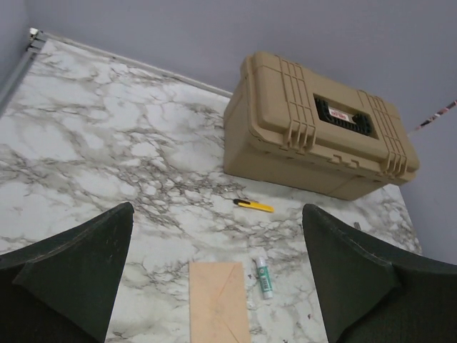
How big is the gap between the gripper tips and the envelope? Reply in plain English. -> Around 42.8 cm to the envelope.
